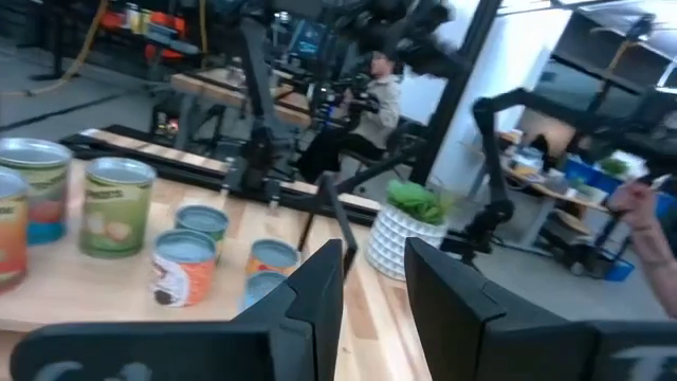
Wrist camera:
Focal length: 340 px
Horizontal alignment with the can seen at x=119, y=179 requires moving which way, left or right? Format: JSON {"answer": "left"}
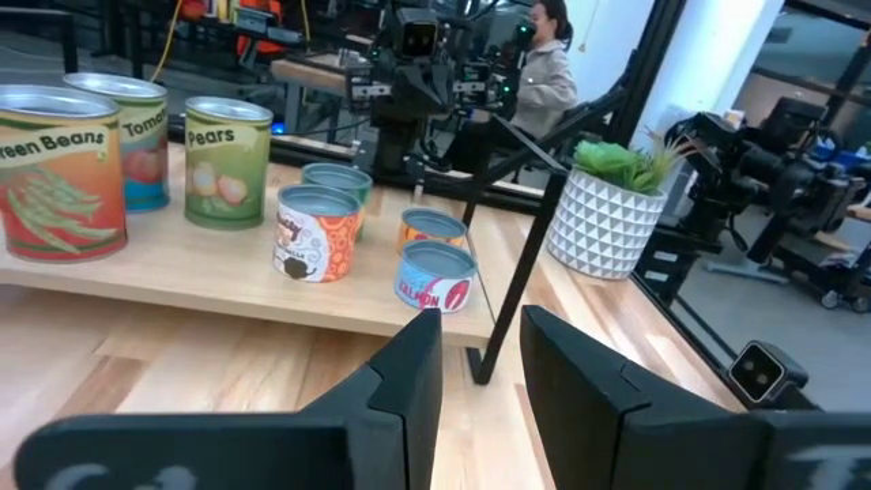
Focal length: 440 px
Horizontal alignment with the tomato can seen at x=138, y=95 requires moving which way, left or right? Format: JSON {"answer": "left"}
